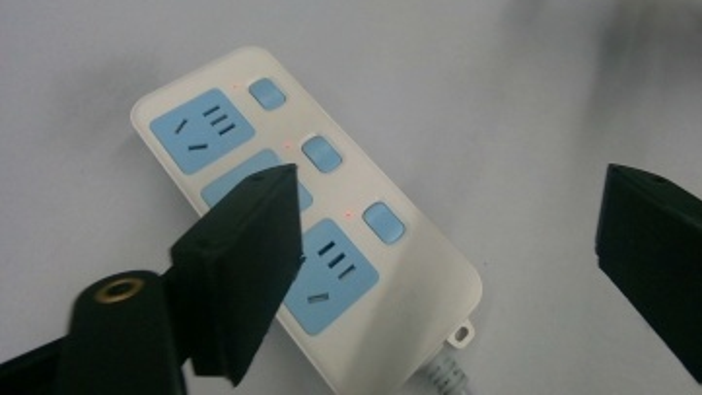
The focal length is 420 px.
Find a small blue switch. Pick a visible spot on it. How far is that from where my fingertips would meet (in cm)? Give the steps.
Where the fingertips would meet: pixel (448, 189), depth ≈ 11.4 cm
Small blue switch: pixel (382, 220), depth ≈ 17.8 cm
Forward = object depth - fingertip depth = 17.8 - 11.4 = 6.4 cm
Right of the fingertips ≈ -2.2 cm
Down from the fingertips ≈ 1.7 cm
Distance = sqrt(forward^2 + right^2 + down^2) = sqrt(6.4^2 + (-2.2)^2 + 1.7^2) = 7.0 cm
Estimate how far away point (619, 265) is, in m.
0.090
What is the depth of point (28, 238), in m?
0.184
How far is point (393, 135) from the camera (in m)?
0.233
